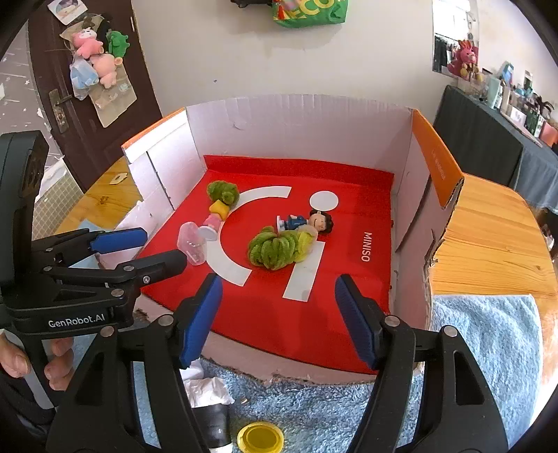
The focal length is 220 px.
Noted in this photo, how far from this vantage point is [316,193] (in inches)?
9.61

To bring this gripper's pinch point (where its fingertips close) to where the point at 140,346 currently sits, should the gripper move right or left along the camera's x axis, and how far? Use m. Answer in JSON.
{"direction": "left", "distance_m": 0.052}

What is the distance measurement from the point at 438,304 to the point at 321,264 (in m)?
0.112

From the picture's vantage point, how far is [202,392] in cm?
10.1

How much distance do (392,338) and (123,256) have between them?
248 millimetres

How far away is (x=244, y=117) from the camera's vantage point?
0.768ft

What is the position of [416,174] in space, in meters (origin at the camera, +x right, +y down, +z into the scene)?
(0.119, -0.041, 0.153)

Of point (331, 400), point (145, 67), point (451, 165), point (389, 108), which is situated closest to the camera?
point (451, 165)

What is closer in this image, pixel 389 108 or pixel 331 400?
pixel 331 400

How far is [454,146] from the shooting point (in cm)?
72.1

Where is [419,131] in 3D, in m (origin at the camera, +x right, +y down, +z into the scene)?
(0.119, -0.076, 0.141)

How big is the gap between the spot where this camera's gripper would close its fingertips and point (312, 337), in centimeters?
5.0

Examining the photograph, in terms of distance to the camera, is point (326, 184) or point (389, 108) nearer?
point (389, 108)

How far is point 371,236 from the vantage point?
19.2 cm

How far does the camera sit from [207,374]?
0.123 metres

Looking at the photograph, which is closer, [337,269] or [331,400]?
[331,400]

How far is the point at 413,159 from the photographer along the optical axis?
166 millimetres

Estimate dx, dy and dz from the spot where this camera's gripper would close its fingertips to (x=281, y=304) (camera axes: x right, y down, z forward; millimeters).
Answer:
(3, 27, 29)

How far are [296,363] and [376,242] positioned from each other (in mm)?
128

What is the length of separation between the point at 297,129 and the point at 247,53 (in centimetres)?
106.2

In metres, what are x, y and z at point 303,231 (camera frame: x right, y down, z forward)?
(0.023, 0.008, 0.186)

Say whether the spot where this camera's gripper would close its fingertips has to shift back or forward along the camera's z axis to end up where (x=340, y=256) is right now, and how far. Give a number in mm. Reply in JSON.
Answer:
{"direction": "forward", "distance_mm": 54}

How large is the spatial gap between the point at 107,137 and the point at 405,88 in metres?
1.685

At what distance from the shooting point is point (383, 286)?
154 mm

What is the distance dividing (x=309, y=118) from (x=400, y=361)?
0.224 m

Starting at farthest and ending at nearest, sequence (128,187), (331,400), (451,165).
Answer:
1. (128,187)
2. (331,400)
3. (451,165)

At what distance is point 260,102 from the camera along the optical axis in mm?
215
